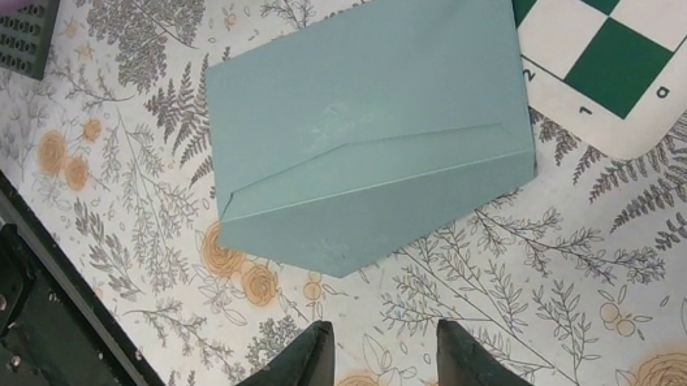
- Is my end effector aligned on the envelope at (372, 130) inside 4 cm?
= No.
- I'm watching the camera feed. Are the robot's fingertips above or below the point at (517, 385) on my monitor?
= Above.
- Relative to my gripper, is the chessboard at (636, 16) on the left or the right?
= right
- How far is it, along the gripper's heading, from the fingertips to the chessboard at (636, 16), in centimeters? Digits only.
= 18.3
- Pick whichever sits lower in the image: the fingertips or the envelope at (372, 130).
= The fingertips.
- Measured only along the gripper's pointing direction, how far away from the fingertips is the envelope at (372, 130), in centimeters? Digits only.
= 19.4
